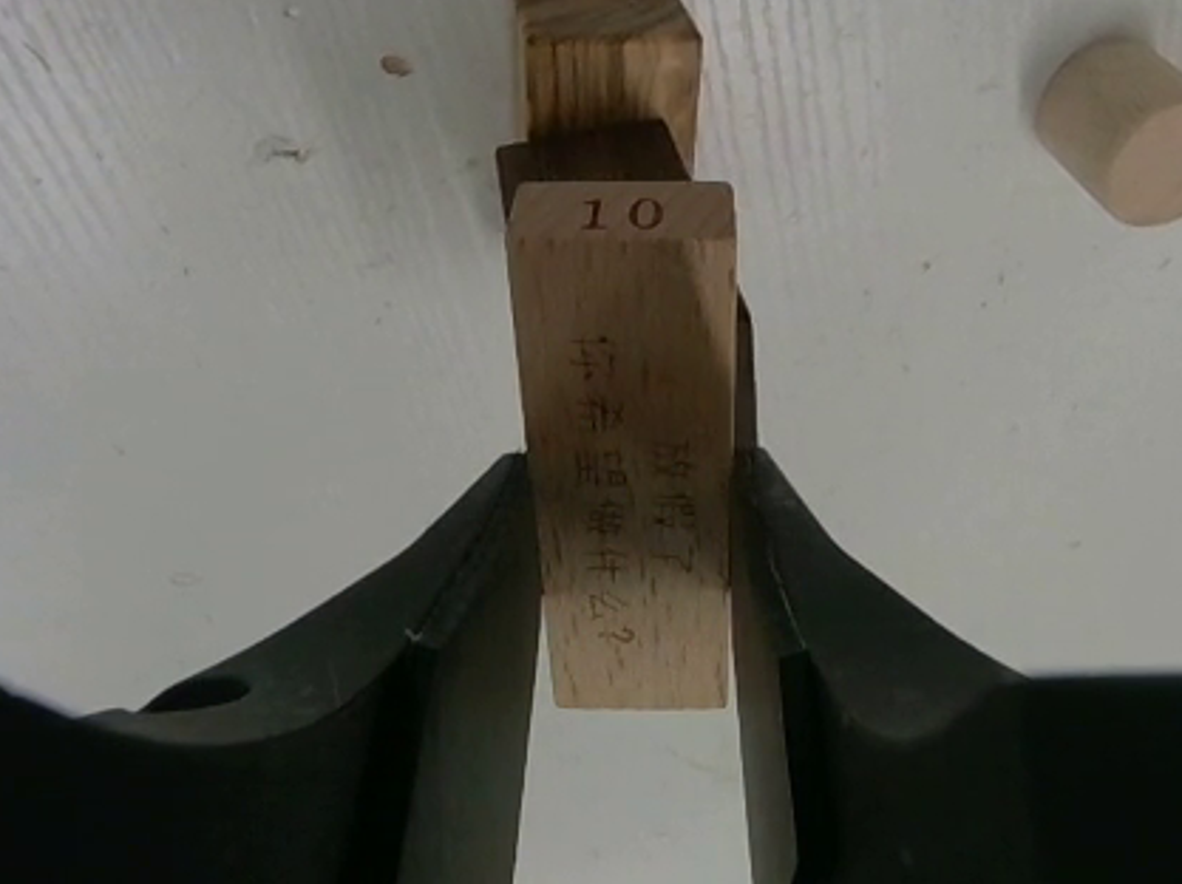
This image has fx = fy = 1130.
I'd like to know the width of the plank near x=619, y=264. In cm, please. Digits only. 2.4
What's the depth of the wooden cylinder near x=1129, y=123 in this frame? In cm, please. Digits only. 21.3
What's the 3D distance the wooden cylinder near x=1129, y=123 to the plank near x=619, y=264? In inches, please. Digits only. 5.2
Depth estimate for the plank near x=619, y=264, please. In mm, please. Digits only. 123
